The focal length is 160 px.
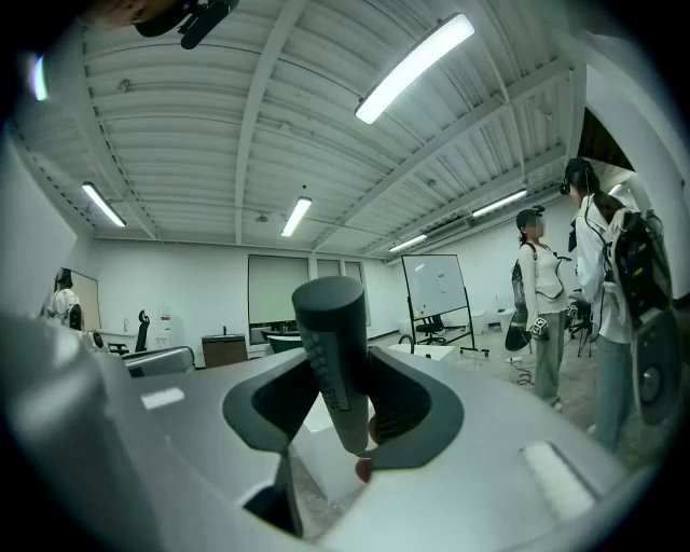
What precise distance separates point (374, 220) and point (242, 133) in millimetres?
2977

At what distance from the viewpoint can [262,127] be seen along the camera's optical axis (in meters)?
1.277

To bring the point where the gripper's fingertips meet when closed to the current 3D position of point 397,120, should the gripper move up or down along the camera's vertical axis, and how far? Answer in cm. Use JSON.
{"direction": "up", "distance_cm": 169.9}

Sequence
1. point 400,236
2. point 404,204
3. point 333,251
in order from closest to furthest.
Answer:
point 404,204, point 400,236, point 333,251

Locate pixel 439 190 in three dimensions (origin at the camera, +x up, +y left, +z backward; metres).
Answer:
(1.495, -1.763, -2.665)

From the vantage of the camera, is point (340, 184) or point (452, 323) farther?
point (452, 323)

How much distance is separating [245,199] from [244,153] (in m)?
1.110

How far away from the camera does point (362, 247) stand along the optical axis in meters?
5.181

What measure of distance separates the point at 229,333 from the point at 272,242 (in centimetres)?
237.4

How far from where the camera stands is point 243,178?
1687mm

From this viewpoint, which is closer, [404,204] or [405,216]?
[404,204]

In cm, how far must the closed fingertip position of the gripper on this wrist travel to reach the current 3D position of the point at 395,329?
607.9

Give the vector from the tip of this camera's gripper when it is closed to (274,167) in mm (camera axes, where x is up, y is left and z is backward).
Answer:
(1393, 927, -1744)

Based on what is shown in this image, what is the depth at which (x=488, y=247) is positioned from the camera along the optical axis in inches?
137.77

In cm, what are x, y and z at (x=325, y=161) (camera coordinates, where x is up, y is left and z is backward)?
(141.7, 26.8, -190.5)

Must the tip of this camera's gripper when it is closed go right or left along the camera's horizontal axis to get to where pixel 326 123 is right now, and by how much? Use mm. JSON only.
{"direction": "left", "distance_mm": 199}

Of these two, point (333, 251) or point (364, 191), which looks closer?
point (364, 191)

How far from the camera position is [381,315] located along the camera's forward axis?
5371 millimetres

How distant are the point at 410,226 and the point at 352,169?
239.0 cm

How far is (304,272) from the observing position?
4505mm

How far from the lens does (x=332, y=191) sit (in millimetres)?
2510

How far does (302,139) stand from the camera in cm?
153.6

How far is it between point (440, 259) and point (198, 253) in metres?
4.965

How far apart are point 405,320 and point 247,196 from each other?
5293 mm

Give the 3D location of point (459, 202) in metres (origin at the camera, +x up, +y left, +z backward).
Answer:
(1.397, -2.361, -2.849)

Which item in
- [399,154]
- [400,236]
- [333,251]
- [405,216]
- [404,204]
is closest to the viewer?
[399,154]

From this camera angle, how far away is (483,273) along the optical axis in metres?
3.625
